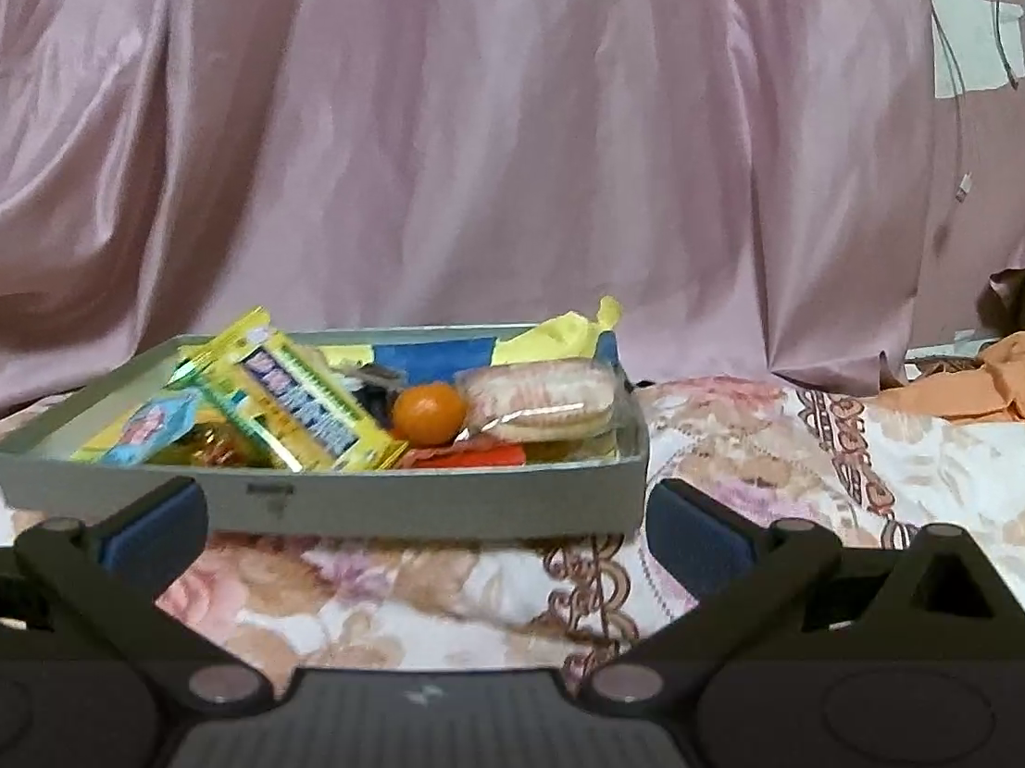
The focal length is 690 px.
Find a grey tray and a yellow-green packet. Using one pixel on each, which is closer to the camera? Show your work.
Grey tray: pixel (575, 496), depth ≈ 28.4 cm
Yellow-green packet: pixel (251, 371), depth ≈ 33.6 cm
Compare the depths: 28.4 < 33.6
Closer to the camera: grey tray
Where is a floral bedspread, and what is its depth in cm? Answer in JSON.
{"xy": [781, 438], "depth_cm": 35.4}
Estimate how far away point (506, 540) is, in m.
0.311
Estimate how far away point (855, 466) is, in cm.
35.9
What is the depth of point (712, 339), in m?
0.653
